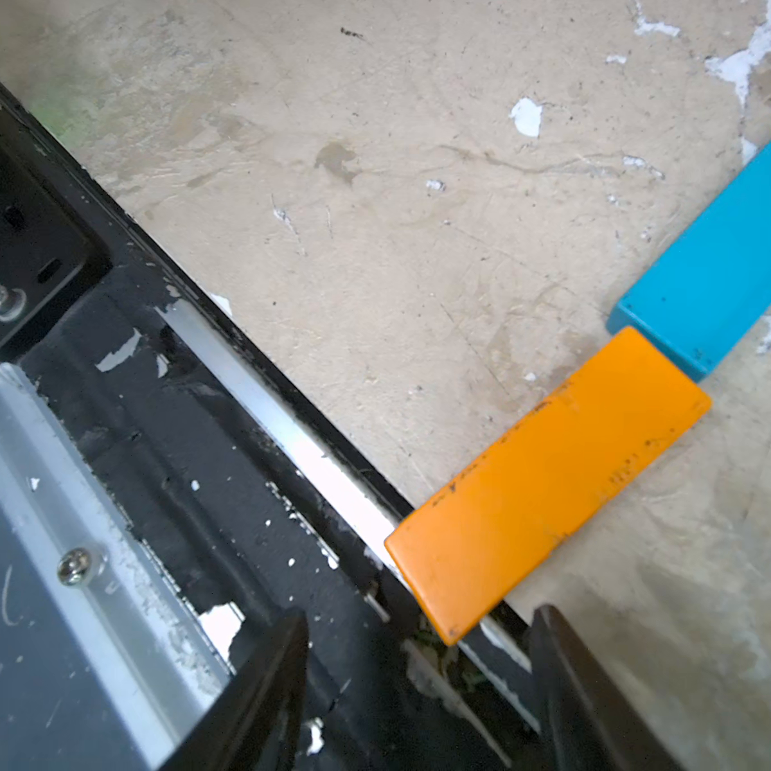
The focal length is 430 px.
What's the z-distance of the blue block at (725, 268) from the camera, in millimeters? About 119 millimeters from the camera.
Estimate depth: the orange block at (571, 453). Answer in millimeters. I'd estimate 111 millimeters.
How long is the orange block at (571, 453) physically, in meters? close to 0.086 meters
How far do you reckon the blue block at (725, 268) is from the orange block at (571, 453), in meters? Roughly 0.065 meters in a straight line.
